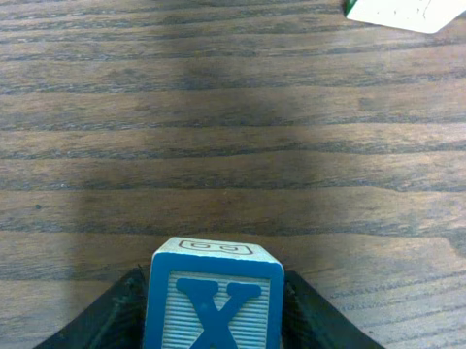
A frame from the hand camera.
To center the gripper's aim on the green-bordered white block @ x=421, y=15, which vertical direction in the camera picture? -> Go up to aim at the green-bordered white block @ x=421, y=15.
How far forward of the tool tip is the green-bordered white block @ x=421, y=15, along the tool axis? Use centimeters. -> Close to 3.9 cm.
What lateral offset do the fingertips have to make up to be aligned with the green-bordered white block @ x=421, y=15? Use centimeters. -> I'd say 6.7 cm right.
